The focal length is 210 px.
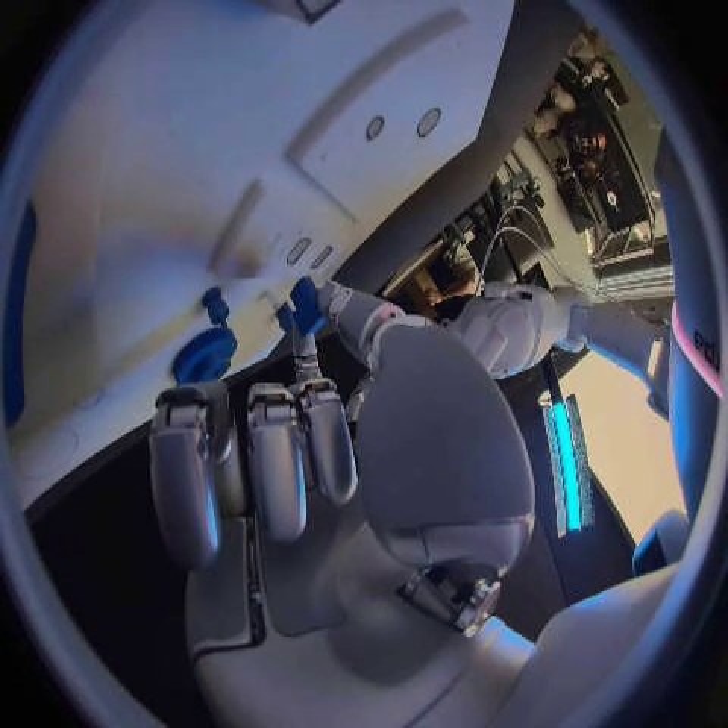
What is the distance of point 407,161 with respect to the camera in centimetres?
12.8

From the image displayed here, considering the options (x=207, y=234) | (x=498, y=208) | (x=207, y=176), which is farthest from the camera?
(x=498, y=208)

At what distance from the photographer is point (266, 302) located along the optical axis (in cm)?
17.9

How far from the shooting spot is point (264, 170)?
0.239 feet

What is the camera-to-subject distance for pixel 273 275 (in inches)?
5.56

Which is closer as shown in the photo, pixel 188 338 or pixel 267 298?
pixel 188 338

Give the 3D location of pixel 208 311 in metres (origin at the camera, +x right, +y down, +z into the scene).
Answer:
(-0.096, -0.027, 0.110)

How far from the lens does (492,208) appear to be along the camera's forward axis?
0.486 m

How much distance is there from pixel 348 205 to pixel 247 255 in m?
0.078

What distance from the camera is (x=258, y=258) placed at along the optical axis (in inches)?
4.47

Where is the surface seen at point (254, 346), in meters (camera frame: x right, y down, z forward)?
(-0.132, -0.017, 0.242)

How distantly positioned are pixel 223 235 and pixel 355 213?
4.20 inches

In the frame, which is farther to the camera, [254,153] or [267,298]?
[267,298]

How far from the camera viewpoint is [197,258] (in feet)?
0.267

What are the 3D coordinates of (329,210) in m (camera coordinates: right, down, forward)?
(-0.019, -0.086, 0.128)

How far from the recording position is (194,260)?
81 mm

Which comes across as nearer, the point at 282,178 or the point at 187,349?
the point at 282,178

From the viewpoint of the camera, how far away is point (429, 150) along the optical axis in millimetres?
131

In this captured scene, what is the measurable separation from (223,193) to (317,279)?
150mm

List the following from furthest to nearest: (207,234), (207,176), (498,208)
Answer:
(498,208), (207,234), (207,176)

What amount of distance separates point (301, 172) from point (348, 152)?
0.028 meters

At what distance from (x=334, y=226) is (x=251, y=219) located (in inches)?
3.12
